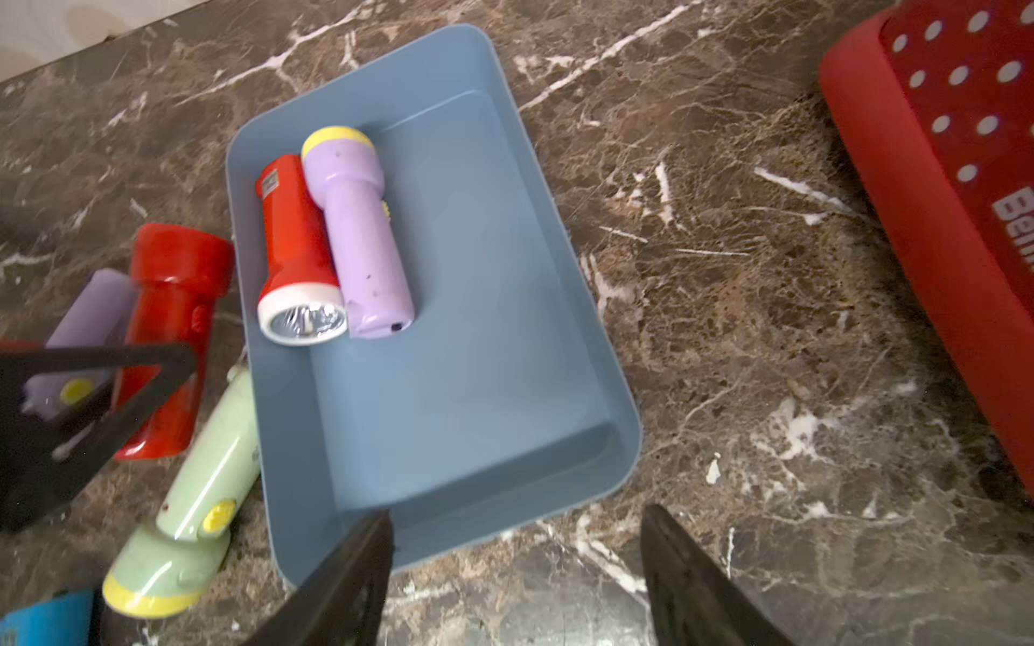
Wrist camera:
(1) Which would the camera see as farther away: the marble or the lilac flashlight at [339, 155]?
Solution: The lilac flashlight
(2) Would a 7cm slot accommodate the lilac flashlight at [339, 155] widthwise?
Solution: Yes
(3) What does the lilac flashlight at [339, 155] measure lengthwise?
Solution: 12cm
